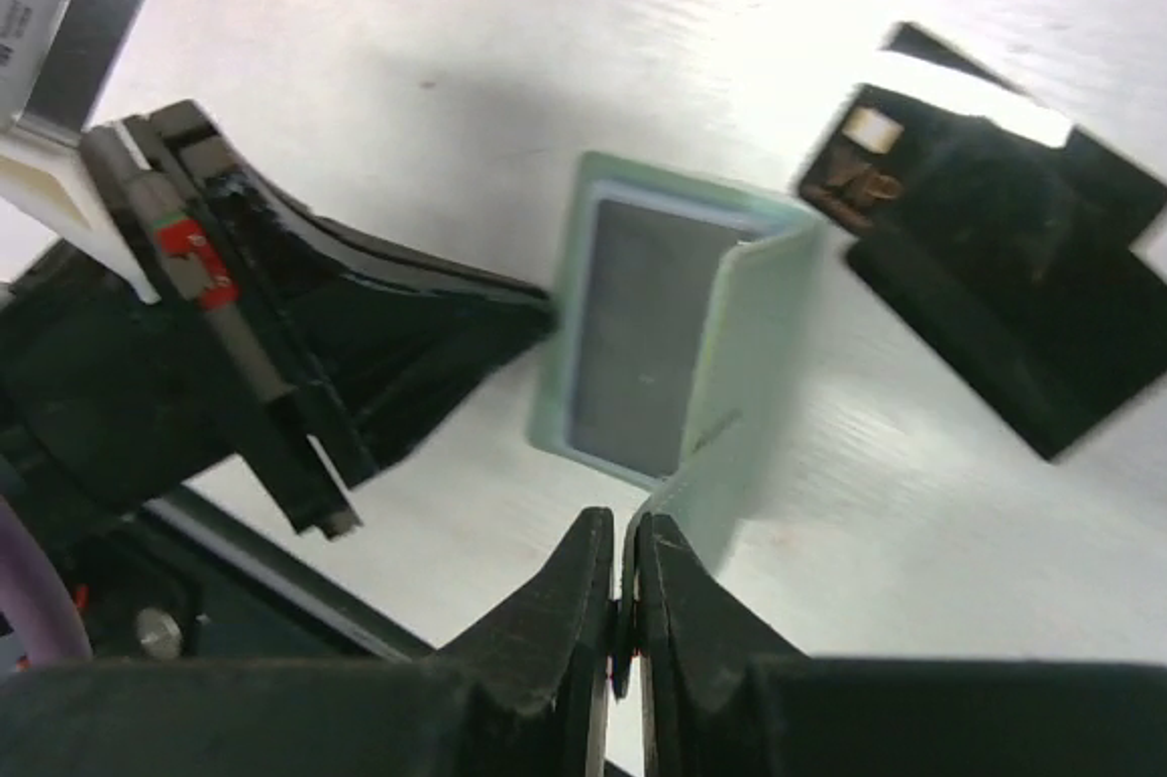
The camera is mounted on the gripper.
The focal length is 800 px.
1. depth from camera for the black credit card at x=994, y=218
About 0.214 meters.
